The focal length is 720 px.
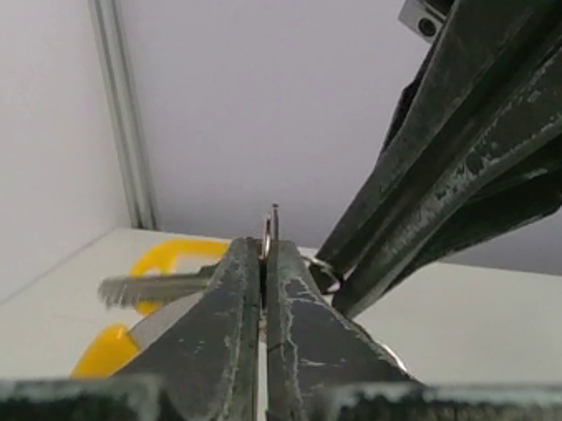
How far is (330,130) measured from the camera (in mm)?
875

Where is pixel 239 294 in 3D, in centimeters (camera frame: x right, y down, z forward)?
(-0.6, 1.3, 11.1)

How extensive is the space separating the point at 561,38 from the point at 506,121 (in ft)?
0.06

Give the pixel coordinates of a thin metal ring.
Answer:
[272, 217]

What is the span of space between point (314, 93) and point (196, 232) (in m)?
0.29

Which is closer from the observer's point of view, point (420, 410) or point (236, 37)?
point (420, 410)

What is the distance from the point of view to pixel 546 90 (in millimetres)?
139

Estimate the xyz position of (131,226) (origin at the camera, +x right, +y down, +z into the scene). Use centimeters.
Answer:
(-21.6, 2.2, 103.7)

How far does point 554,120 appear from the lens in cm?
14.0

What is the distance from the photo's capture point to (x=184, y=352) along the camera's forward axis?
0.291ft

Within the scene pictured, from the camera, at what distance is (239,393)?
7.5 cm

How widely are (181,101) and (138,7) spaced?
0.14 m

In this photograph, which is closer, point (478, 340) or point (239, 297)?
point (239, 297)

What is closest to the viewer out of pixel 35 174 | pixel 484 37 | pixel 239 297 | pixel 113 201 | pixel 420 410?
pixel 420 410

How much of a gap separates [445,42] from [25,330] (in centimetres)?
71.7

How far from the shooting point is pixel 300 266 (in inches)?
4.99

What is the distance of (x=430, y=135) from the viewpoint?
14.7 centimetres

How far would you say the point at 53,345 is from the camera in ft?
2.42

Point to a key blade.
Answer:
[136,292]
